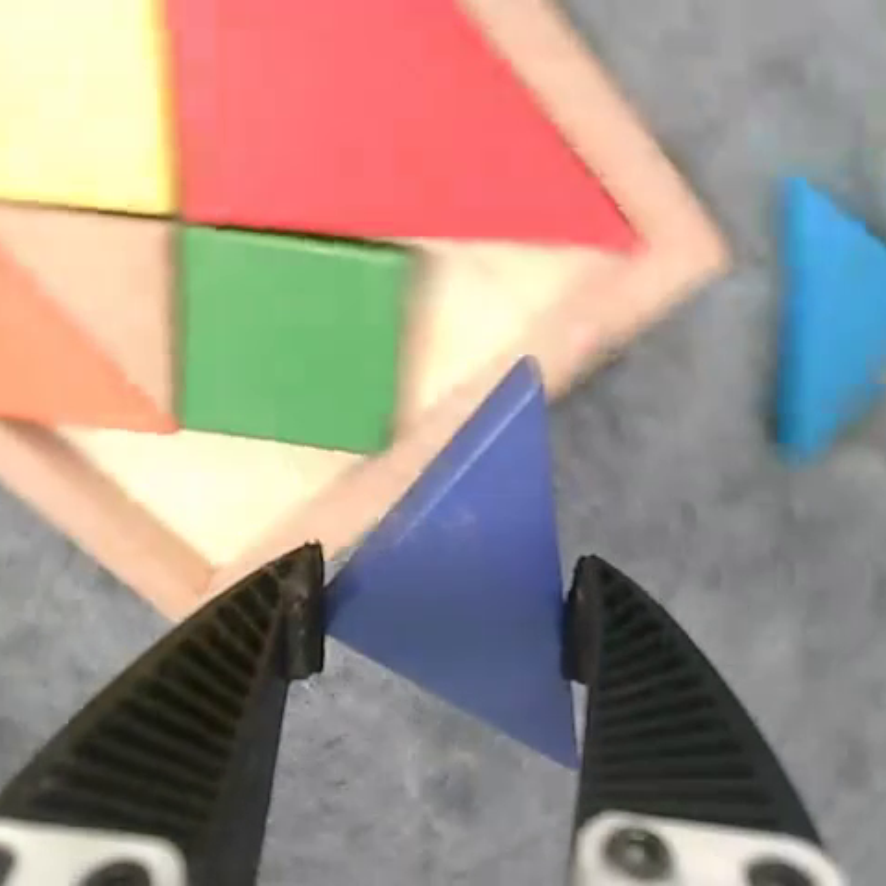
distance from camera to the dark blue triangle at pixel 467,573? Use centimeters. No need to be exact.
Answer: 12 centimeters
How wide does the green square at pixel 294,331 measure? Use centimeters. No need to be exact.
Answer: 4 centimeters
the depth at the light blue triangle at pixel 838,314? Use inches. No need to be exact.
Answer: 5 inches
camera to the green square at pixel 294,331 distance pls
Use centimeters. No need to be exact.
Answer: 14 centimeters
